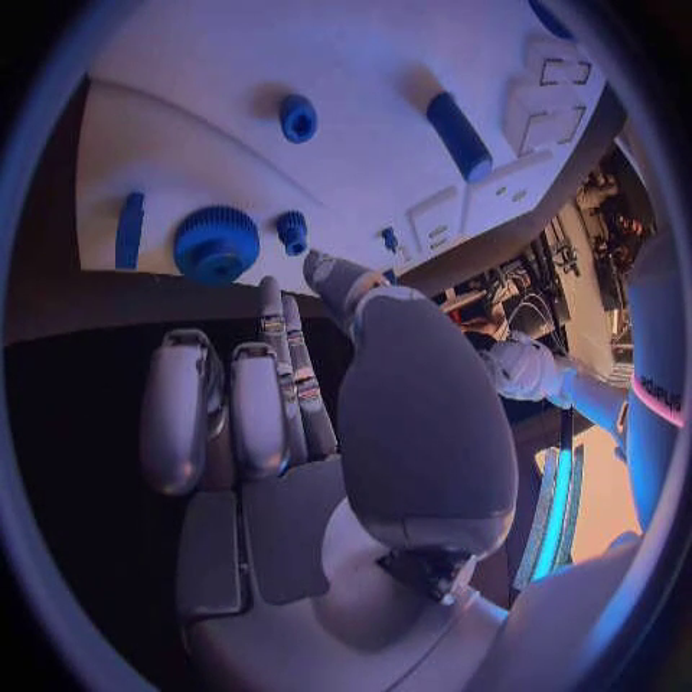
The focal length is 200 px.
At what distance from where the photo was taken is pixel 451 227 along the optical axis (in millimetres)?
201

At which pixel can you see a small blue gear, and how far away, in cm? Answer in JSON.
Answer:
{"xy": [293, 227], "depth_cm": 12.2}

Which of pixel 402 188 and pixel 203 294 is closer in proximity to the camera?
pixel 402 188

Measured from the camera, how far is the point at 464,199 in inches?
6.30

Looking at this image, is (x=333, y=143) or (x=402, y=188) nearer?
(x=333, y=143)

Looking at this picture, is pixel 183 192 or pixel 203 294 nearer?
pixel 183 192

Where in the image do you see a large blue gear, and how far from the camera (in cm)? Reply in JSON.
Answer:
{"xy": [216, 242], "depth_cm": 10.1}

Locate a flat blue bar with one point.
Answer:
[130, 227]

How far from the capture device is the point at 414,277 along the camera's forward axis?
38.6cm

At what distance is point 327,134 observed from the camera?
7.8 centimetres

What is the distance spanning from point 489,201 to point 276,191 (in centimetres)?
22.4

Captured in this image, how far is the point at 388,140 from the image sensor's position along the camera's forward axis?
0.09m

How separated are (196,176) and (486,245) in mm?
471

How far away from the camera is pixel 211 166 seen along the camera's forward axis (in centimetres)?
6.9

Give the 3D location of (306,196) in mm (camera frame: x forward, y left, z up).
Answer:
(116, 23, 82)

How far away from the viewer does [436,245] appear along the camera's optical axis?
0.24 m

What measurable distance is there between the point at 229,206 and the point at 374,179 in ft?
0.32

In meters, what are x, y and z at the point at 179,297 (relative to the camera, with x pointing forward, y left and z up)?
(0.156, 0.165, 0.040)

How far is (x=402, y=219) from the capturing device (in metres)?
0.18

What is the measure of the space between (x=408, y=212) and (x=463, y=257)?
281 millimetres
